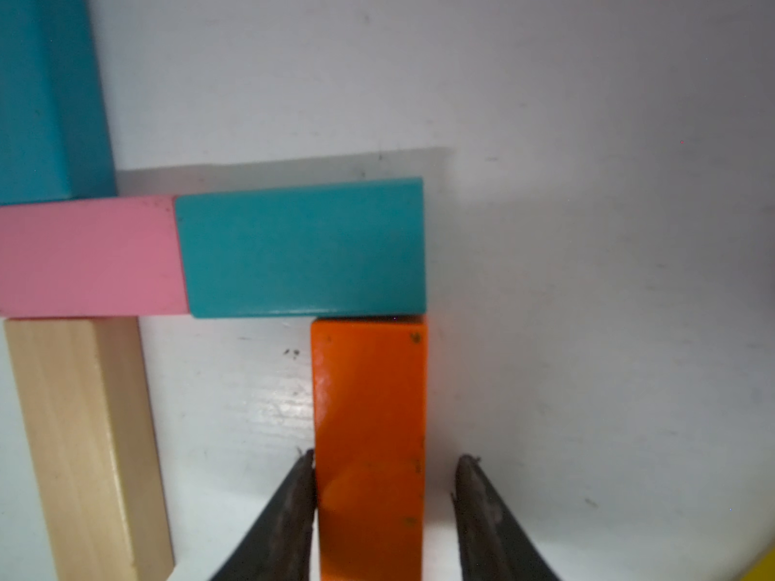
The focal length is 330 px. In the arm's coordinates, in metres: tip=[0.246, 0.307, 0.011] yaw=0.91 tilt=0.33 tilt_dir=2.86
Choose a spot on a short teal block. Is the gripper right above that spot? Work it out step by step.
Short teal block: pixel (319, 249)
Where the gripper would land: (392, 478)
Error right in the image: about -0.017 m
Error up in the image: about 0.061 m
Image right, in the arm's axes = (cos(yaw), sin(yaw)) = (cos(0.91), sin(0.91)) = (0.614, 0.790)
Image up, in the arm's axes = (-sin(yaw), cos(yaw)) = (-0.790, 0.614)
Move = error right * image right + error up * image up = -0.017 * (0.614, 0.790) + 0.061 * (-0.790, 0.614) = (-0.059, 0.024) m
New position = tip + move = (0.246, 0.307) + (-0.059, 0.024) = (0.187, 0.331) m
Distance to move = sqrt((-0.059)^2 + 0.024^2) = 0.064 m
Lined up (within 0.02 m)? 0.064 >= 0.02, so no
